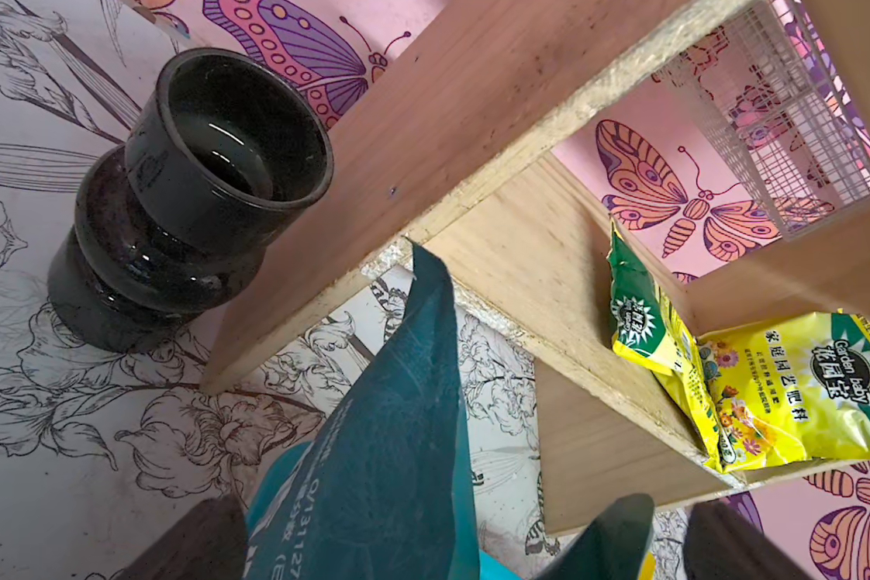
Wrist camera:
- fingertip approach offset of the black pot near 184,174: 6.1in
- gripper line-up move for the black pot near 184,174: Left: 4.9in and up: 0.2in
